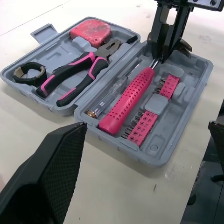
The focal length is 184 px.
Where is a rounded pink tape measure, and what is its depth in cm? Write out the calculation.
Position in the image: (90, 31)
Edge pixels: (77, 26), (109, 38)
Size in the image = √((109 - 77)² + (38 - 26)²) = 34 px
True size ≈ 5.8 cm
Distance from the camera = focal length · true size / size in the image = 184 · 5.8 / 34 = 31.4 cm
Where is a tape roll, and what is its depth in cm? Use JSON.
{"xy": [29, 71], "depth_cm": 25.6}
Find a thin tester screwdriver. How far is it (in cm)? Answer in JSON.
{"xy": [117, 87], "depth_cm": 24.6}
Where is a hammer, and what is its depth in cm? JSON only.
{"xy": [185, 47], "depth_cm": 27.2}
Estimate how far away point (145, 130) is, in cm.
21.0
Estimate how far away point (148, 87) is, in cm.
25.8
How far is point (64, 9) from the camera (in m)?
0.402
